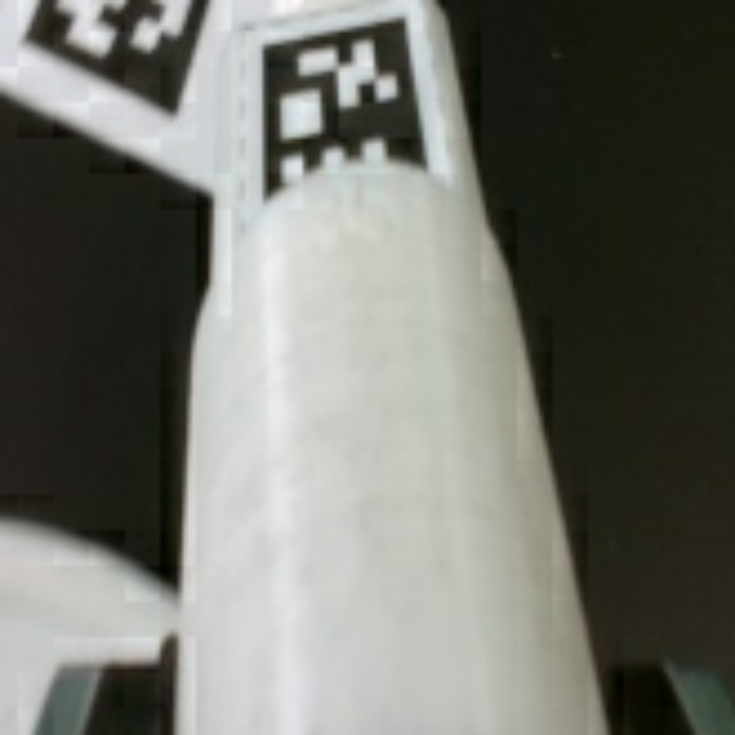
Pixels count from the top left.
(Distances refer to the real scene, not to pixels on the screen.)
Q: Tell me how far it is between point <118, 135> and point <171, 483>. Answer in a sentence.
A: I'd say 6.6cm.
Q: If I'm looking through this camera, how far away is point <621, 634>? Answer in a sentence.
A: The camera is 18.3cm from point <621, 634>.
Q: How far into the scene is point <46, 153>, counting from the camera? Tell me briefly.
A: 19.9cm or so.
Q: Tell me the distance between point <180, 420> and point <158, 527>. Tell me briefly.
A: 1.7cm
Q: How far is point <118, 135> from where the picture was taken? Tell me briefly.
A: Maybe 20.4cm.
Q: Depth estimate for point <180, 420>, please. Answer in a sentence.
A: I'd say 18.1cm.
